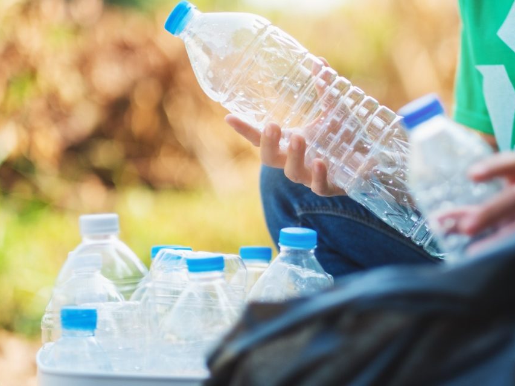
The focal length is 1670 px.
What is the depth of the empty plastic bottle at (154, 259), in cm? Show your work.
Edges: (130, 300), (185, 246)
Real size ≈ 7.4 cm
Apparent size = √((185 − 130)² + (300 − 246)²) = 77 px
Depth = focal length × real size / apparent size = 1670 × 7.4 / 77 = 160.5 cm
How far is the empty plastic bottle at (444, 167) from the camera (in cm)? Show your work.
Edges: (399, 109), (471, 242)
Real size ≈ 12.2 cm
Apparent size = √((471 − 399)² + (242 − 109)²) = 151 px
Depth = focal length × real size / apparent size = 1670 × 12.2 / 151 = 134.9 cm
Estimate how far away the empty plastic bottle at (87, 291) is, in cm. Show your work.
Edges: (42, 342), (122, 295)
Real size ≈ 9.1 cm
Apparent size = √((122 − 42)² + (342 − 295)²) = 93 px
Depth = focal length × real size / apparent size = 1670 × 9.1 / 93 = 163.4 cm
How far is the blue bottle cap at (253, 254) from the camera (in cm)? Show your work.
Edges: (239, 252), (272, 254)
Real size ≈ 3.2 cm
Apparent size = √((272 − 239)² + (254 − 252)²) = 33 px
Depth = focal length × real size / apparent size = 1670 × 3.2 / 33 = 161.9 cm
